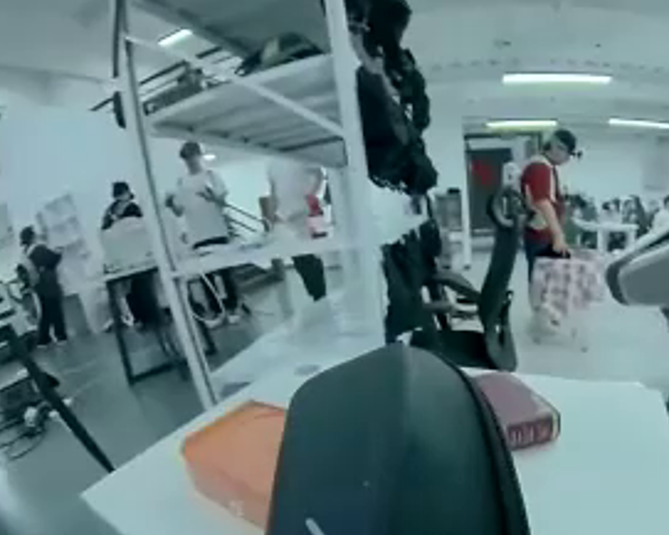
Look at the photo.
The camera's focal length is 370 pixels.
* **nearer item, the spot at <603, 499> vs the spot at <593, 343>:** the spot at <603, 499>
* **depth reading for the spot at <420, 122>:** 8 ft
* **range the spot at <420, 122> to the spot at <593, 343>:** 7 ft
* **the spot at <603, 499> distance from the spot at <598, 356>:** 9 ft
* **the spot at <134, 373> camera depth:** 8 ft
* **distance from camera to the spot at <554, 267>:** 9 ft
